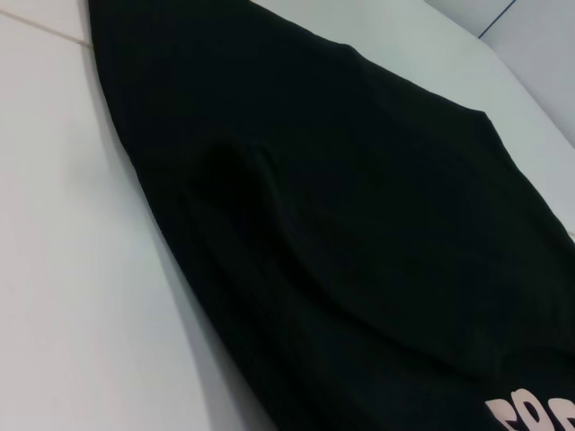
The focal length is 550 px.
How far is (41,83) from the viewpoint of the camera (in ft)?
0.87

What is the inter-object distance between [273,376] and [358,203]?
170 mm

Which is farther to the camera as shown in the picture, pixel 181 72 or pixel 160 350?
pixel 181 72

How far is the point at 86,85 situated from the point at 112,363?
15.6 centimetres

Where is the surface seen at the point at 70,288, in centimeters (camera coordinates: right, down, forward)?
(-7.8, 2.6, 20.3)

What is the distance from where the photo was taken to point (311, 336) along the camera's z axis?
24.8cm

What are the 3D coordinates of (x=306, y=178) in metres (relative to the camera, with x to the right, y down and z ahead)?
(0.016, -0.026, 0.352)

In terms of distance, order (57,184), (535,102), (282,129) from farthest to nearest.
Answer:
(535,102)
(282,129)
(57,184)

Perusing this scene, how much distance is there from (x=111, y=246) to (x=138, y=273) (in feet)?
0.05

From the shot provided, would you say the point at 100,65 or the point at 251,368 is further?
the point at 100,65

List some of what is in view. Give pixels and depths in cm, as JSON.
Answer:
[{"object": "shirt", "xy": [342, 224], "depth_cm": 34.0}]

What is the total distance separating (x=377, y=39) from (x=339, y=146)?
0.32 m

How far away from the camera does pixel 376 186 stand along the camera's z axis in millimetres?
405

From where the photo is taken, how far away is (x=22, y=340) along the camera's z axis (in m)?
0.18

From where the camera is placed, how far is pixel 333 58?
49.4 centimetres

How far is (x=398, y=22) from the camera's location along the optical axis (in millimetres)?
791

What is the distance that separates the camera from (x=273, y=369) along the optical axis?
9.14 inches

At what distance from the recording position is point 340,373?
244mm
